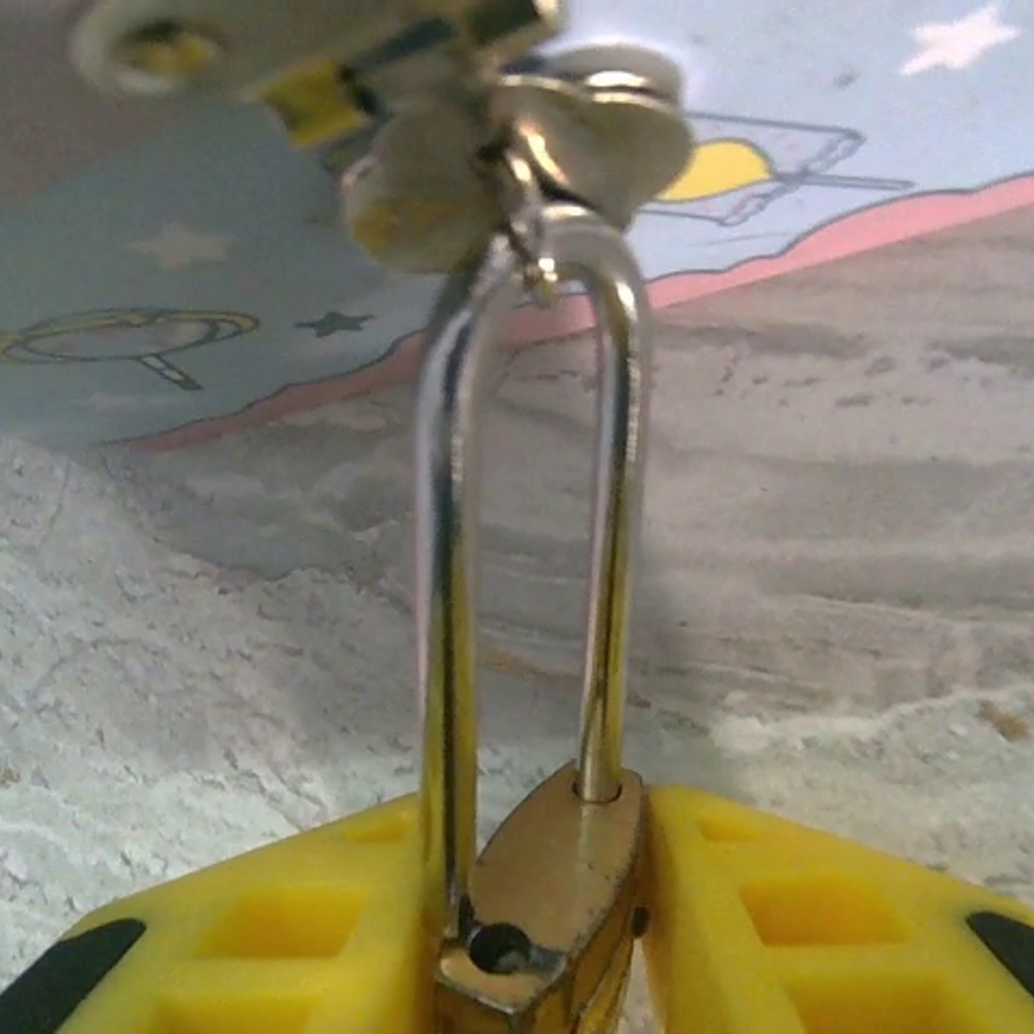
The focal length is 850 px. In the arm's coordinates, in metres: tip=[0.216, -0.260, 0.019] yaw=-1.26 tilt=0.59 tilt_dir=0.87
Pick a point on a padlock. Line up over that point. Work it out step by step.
Padlock: pixel (539, 929)
Going straight down, the gripper lands at: (550, 836)
Gap right in the image ~ 0.008 m
Gap up in the image ~ 0.002 m
Image right, in the arm's axes = (cos(yaw), sin(yaw)) = (cos(-1.26), sin(-1.26)) = (0.306, -0.952)
Image up, in the arm's axes = (-sin(yaw), cos(yaw)) = (0.952, 0.306)
Move = gap right * image right + gap up * image up = 0.008 * (0.306, -0.952) + 0.002 * (0.952, 0.306) = (0.004, -0.007) m
New position = tip + move = (0.216, -0.260) + (0.004, -0.007) = (0.220, -0.267) m
Distance to move = sqrt(0.004**2 + (-0.007)**2) = 0.008 m
Lined up before moving (within 0.02 m)? 0.008 < 0.02, so yes
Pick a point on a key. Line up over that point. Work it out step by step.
Key: pixel (528, 141)
Going straight down, the gripper lands at: (550, 836)
Gap right in the image ~ 0.014 m, ignoring height (the point only appears left of the landing spot because of the viewpoint)
Gap up in the image ~ 0.056 m
Image right, in the arm's axes = (cos(yaw), sin(yaw)) = (cos(-1.26), sin(-1.26)) = (0.306, -0.952)
Image up, in the arm's axes = (-sin(yaw), cos(yaw)) = (0.952, 0.306)
Move = gap right * image right + gap up * image up = 0.014 * (0.306, -0.952) + 0.056 * (0.952, 0.306) = (0.058, 0.004) m
New position = tip + move = (0.216, -0.260) + (0.058, 0.004) = (0.274, -0.256) m
Distance to move = sqrt(0.058**2 + 0.004**2) = 0.058 m
Lined up before moving (within 0.02 m)? 0.058 >= 0.02, so no
